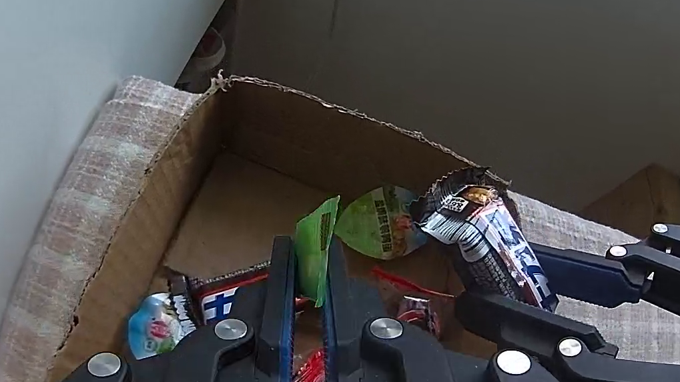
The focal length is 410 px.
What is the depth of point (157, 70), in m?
0.349
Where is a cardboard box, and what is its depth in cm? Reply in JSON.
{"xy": [257, 153], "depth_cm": 23.4}
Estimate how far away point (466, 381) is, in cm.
6.7
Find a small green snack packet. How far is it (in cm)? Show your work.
Pixel: (376, 225)
Endpoints: (368, 192), (389, 258)
Size in the image = sqrt((389 - 368)**2 + (258 - 192)**2) = 69 px
Actual size ~ 3.8 cm
Depth = focal length * actual size / size in the image = 410 * 3.8 / 69 = 22.6 cm
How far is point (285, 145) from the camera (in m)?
0.224
